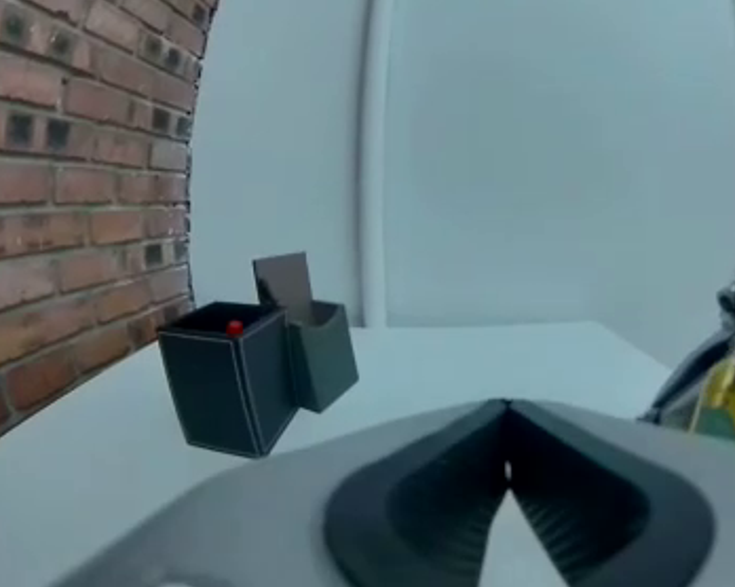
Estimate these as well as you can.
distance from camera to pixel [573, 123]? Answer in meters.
Roughly 0.437 m.
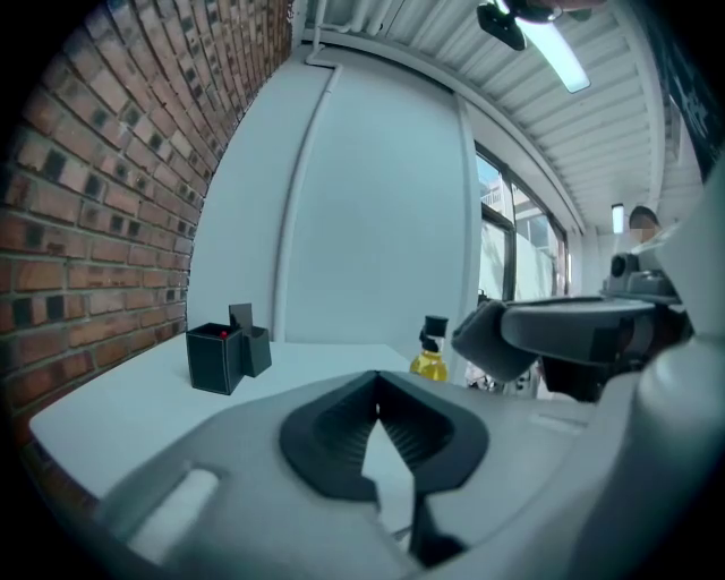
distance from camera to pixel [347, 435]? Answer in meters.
Roughly 0.067 m.
